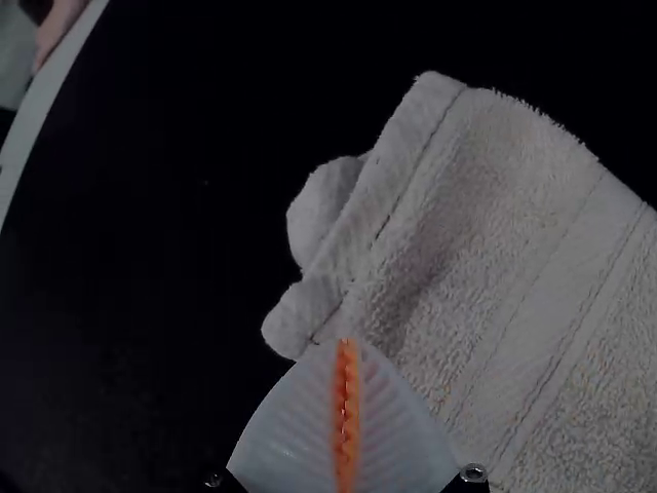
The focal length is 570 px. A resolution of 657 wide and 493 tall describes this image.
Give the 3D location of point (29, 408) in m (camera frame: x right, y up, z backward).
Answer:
(-0.225, -0.111, -0.344)

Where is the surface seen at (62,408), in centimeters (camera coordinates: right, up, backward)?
(-17.8, -9.8, -31.7)

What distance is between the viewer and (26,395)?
1.154 ft

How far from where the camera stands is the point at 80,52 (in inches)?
19.89

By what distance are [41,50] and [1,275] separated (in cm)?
38.3

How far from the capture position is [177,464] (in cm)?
24.6

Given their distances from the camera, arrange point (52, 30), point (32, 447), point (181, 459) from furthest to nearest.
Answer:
point (52, 30) → point (32, 447) → point (181, 459)

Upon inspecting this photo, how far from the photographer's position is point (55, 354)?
33.8cm

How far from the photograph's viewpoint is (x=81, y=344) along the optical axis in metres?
0.32

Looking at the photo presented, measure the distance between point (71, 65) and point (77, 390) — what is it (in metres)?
0.41

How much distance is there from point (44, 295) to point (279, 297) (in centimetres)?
23.3

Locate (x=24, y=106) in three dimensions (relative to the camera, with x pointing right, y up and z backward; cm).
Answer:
(-40.4, 19.5, -60.2)

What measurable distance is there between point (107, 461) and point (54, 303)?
135mm

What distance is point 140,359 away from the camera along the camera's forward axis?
0.28 m

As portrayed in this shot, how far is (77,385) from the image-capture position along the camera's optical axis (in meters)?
0.31

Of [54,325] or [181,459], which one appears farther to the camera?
[54,325]

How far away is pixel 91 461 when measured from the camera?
28.4 cm

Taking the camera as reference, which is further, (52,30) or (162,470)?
(52,30)

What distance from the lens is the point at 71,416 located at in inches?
12.12

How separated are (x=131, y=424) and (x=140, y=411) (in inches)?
0.42

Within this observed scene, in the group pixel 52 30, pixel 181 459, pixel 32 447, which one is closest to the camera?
pixel 181 459

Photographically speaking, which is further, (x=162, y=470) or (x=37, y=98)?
(x=37, y=98)
